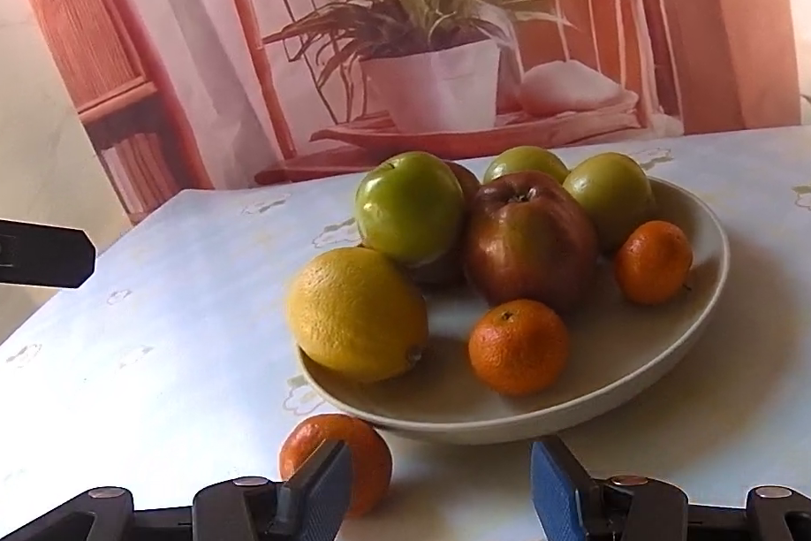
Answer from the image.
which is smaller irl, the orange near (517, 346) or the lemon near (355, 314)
the orange
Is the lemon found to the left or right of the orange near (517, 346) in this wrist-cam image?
left
